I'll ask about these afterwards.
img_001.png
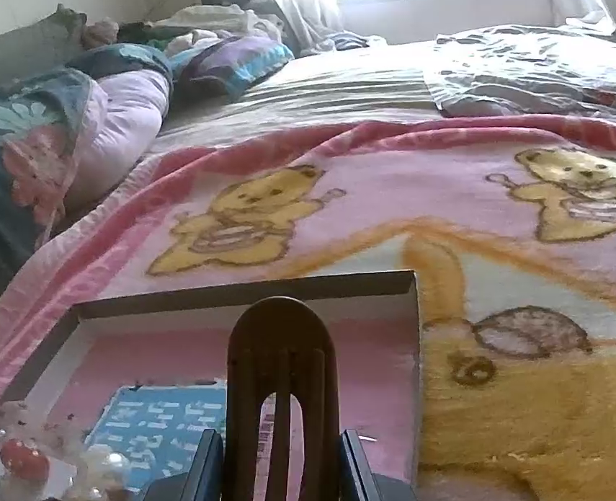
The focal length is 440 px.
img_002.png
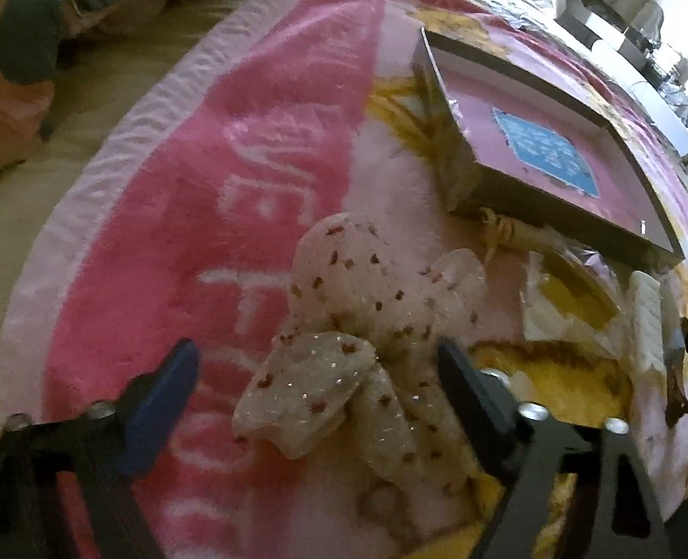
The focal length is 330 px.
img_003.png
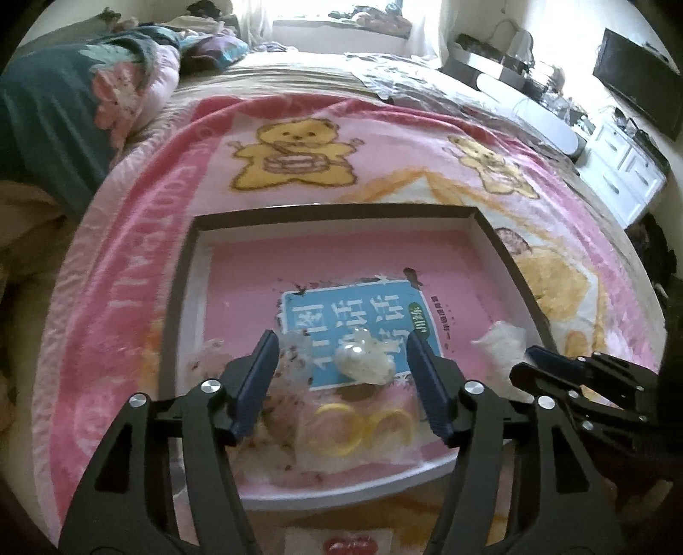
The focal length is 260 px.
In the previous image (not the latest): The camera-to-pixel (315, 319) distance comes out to 11.4 cm.
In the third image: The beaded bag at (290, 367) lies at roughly 15.1 cm from the camera.
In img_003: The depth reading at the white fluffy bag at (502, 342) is 19.3 cm.
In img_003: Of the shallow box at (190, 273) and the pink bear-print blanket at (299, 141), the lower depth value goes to the shallow box.
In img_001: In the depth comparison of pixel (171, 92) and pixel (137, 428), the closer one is pixel (137, 428).
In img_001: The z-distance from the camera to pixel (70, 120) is 56.3 cm.
